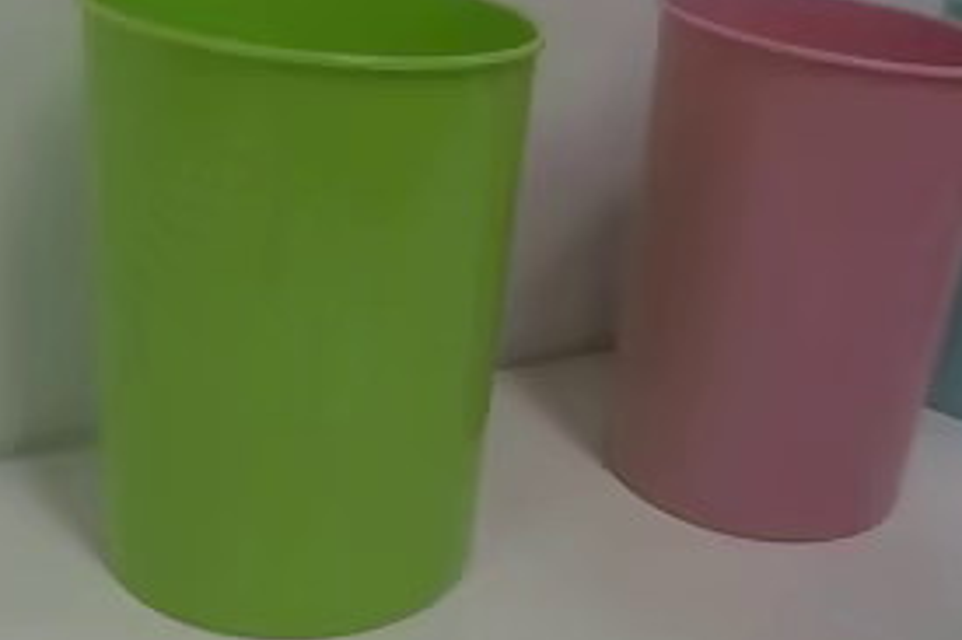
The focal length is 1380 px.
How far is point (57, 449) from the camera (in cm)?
59.2
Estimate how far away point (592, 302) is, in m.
0.742
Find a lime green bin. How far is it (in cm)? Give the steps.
Position in the image: (299, 232)
Endpoints: (99, 299), (501, 299)
Size in pixels = 501 - 99 = 402 px
Actual size ≈ 13.4 cm
Distance = focal length × actual size / size in pixels = 1380 × 13.4 / 402 = 46.0 cm
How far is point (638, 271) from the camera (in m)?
0.597
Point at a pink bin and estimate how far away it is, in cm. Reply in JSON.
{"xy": [806, 218], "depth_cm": 52.5}
